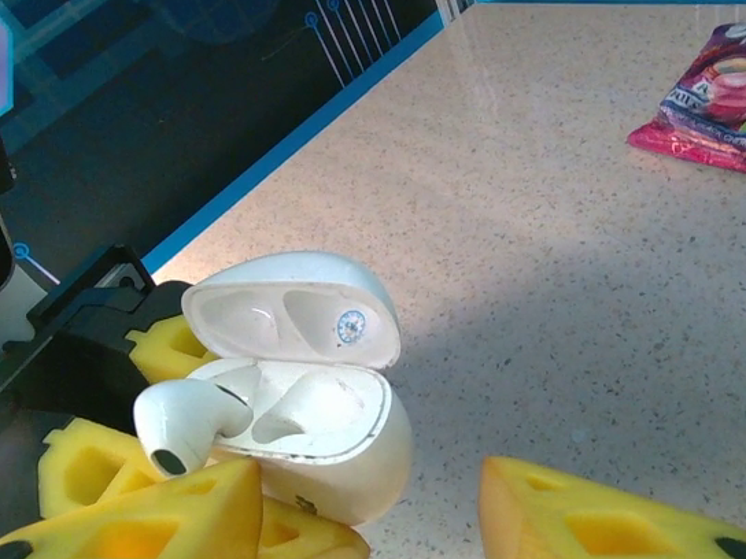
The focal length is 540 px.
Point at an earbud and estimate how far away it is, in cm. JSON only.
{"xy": [181, 414], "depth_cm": 8.5}
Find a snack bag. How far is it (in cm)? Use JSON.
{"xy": [727, 115], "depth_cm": 36.2}
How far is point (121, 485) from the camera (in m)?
0.098
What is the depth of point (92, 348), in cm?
12.5
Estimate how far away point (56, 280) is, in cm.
60.5
